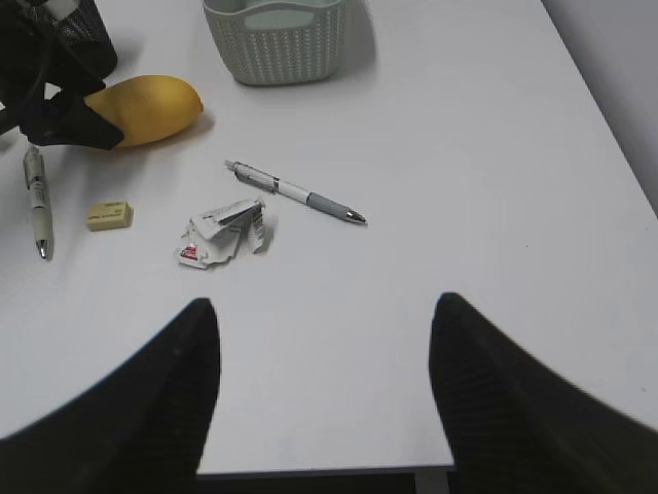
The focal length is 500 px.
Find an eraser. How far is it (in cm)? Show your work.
Pixel: (108, 215)
Endpoints: (107, 202), (110, 229)
Size in pixels = sqrt((110 - 107)^2 + (229 - 202)^2) = 27 px
Real size ≈ 2.4 cm
Depth = focal length * real size / size in pixels = 500 * 2.4 / 27 = 44.4 cm
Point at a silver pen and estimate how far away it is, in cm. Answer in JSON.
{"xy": [248, 174], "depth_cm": 45.3}
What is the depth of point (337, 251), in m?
0.406
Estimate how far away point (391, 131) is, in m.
0.489
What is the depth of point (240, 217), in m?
0.398
